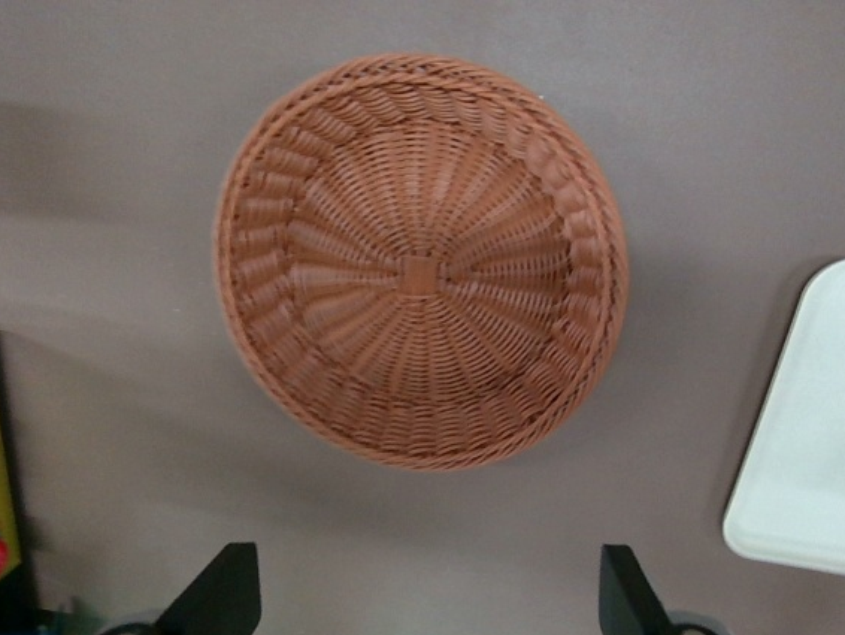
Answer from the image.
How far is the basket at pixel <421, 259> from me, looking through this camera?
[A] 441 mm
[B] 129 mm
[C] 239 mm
A
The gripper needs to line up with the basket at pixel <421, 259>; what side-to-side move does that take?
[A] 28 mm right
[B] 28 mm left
B
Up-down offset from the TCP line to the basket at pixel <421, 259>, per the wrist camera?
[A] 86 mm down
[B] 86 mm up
B
